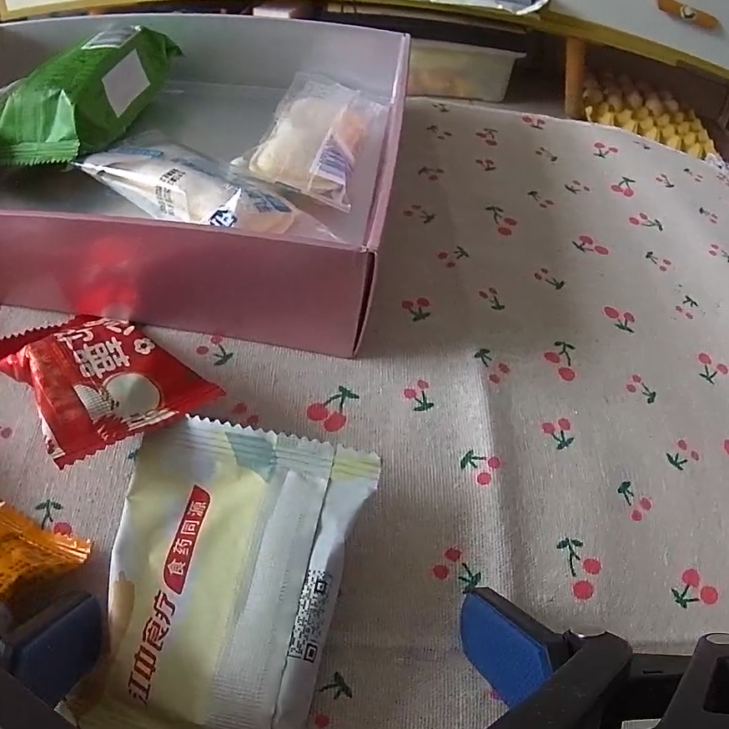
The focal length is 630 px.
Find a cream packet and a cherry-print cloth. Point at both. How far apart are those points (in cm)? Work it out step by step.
Cream packet: pixel (233, 530), depth ≈ 14.9 cm
Cherry-print cloth: pixel (622, 417), depth ≈ 18.9 cm
Difference across the image ≈ 13.0 cm
Depth difference = 18.9 - 14.9 = 4.0 cm
Straight-line distance = sqrt(difference across the image^2 + depth difference^2) = sqrt(13.0^2 + 4.0^2) = 13.6 cm
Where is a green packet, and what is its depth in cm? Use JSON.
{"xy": [80, 101], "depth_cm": 22.6}
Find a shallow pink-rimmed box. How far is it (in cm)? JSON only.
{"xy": [274, 289], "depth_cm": 18.3}
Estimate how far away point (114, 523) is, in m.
0.169
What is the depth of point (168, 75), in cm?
30.8
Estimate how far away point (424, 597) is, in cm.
15.8
